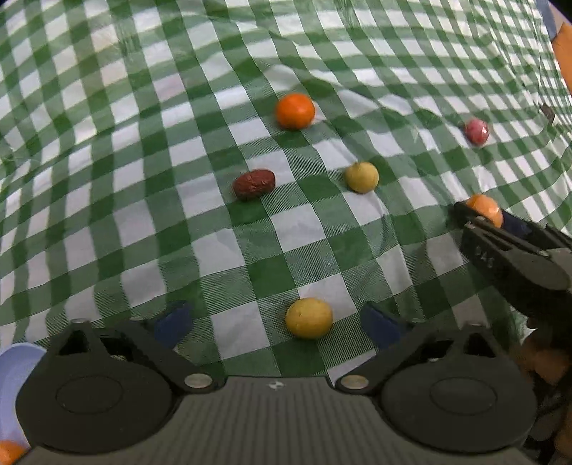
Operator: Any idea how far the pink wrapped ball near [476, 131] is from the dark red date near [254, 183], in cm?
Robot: About 26.5 cm.
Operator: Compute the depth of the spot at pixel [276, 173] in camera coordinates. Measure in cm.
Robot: I'd estimate 21.0 cm.
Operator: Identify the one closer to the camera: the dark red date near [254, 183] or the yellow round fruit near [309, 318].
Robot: Should be the yellow round fruit.
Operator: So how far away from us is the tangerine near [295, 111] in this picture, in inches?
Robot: I'd say 8.6 in.
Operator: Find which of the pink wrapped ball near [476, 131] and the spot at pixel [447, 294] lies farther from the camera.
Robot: I'd go with the pink wrapped ball near [476, 131].
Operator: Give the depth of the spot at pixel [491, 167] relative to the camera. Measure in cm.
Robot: About 22.0 cm from the camera.
